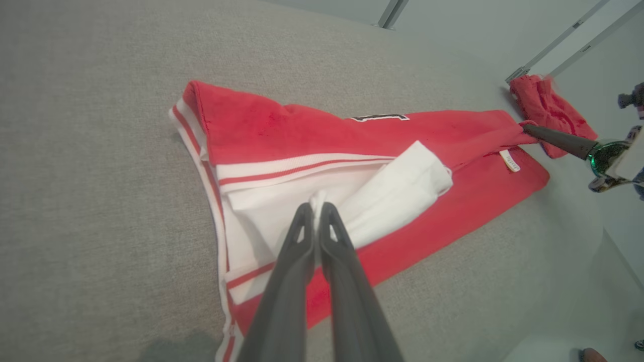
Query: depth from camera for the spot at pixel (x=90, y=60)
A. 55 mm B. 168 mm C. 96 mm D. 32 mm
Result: B. 168 mm
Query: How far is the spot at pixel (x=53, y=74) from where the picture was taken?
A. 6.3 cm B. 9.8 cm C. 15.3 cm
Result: C. 15.3 cm
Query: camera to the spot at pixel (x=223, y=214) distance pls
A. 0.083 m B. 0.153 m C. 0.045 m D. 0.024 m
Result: B. 0.153 m
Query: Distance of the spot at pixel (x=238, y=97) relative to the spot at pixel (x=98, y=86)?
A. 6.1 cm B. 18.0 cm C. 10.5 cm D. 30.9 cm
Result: C. 10.5 cm
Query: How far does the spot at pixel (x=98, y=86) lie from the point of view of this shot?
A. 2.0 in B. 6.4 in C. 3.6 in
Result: B. 6.4 in
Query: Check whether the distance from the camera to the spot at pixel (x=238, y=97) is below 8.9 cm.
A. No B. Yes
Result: A. No
